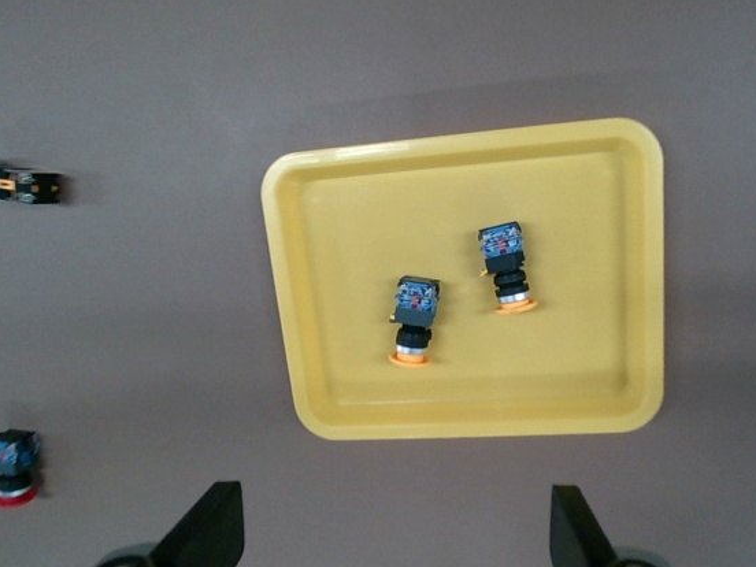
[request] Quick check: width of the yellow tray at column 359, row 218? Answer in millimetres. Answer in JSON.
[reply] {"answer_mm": 335}
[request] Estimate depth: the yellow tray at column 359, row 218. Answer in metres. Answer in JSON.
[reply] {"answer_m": 0.482}
